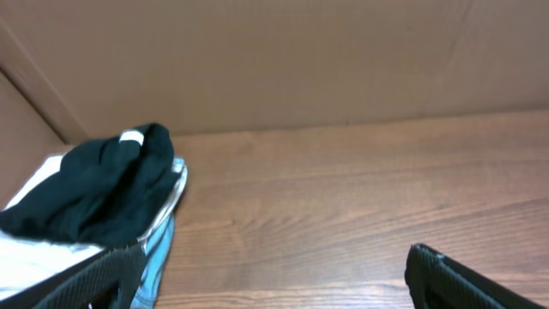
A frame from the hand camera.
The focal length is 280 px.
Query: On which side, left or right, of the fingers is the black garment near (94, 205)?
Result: Hmm, left.
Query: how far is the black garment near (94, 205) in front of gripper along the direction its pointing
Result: 8.4in.
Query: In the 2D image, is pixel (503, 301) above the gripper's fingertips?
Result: No.
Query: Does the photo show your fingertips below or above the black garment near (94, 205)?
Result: The fingertips appear below the black garment near (94, 205) in the photo.
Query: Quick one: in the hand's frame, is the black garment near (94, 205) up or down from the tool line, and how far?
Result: Go 5.4in down.
